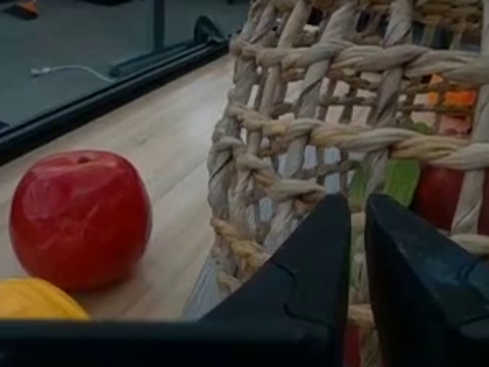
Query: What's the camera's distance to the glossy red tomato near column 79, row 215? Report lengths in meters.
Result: About 0.296 meters
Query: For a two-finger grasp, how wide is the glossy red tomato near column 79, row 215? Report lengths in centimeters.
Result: About 7.7 centimeters
